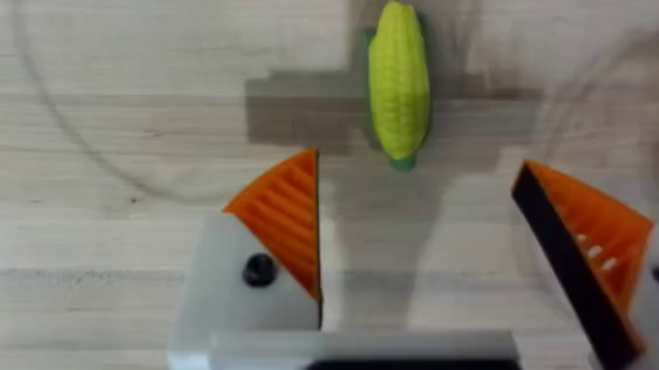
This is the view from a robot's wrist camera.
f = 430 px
What's the camera's distance to the small yellow corn toy at (398, 81), in cm? A rough figure will do.
Answer:
approx. 22 cm
I want to know how far point (524, 331) is from the camera. (in cm) A rough figure will do.
Answer:
approx. 33 cm
Tell me if point (421, 5) is farther away than point (90, 300). Answer yes or no.
Answer:
no
How much further away from here is point (331, 259) than point (210, 0), in cm? A rough figure will do.
Answer:
approx. 6 cm
